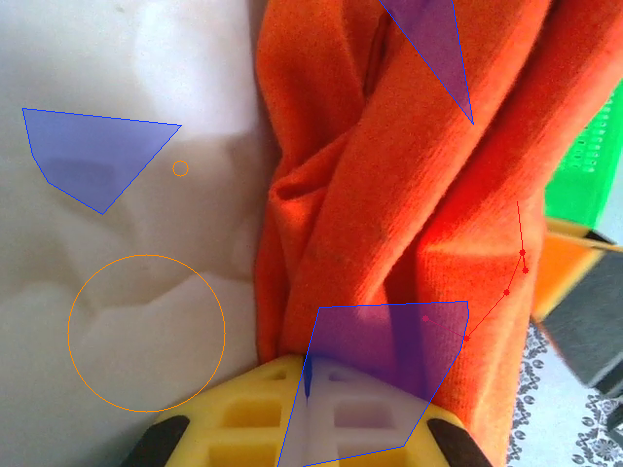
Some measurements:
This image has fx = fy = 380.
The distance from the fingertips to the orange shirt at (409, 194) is 0.056 metres.
